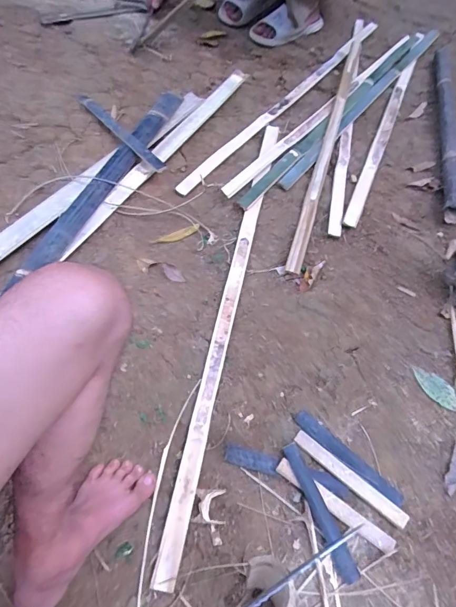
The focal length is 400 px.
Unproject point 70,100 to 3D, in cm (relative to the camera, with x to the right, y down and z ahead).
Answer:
(-41.5, -53.6, 105.4)

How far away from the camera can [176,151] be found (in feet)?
3.357

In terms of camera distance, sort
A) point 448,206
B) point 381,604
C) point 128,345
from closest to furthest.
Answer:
point 381,604
point 128,345
point 448,206

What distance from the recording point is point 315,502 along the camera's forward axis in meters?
0.658

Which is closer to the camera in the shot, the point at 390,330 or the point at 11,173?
the point at 390,330

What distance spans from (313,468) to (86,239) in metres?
0.656

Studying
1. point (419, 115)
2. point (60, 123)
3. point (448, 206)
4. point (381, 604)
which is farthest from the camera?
point (419, 115)

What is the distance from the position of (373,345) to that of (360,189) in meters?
0.405

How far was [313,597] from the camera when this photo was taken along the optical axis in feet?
1.951

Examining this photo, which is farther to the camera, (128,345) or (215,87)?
(215,87)

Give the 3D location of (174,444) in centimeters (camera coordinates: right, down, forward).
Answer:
(-9.4, 24.8, 70.2)

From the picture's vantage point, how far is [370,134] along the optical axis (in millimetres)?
1097

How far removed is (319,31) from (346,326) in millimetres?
1104

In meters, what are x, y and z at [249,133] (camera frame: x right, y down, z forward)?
(0.058, -0.448, 1.054)

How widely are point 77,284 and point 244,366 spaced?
1.493 ft

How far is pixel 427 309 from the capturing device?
840mm

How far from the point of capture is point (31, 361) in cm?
35.9

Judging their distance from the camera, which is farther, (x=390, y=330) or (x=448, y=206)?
(x=448, y=206)

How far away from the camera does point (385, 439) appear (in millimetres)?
703

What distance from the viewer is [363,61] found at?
1264 mm

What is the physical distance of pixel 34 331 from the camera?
362mm

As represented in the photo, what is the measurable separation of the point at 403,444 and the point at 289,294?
0.349 m

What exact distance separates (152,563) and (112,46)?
128.1cm
